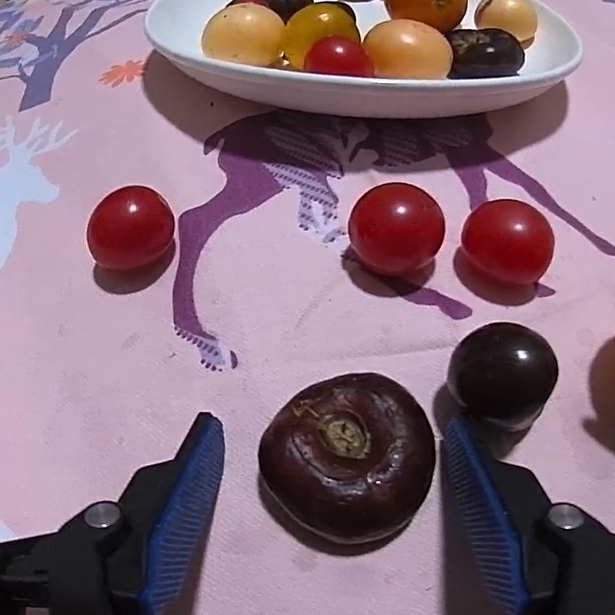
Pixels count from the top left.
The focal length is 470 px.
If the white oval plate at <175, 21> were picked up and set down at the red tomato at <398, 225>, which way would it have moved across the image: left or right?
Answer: right
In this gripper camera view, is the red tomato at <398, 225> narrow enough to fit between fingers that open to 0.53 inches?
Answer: no
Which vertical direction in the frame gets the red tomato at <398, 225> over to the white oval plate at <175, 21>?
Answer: up
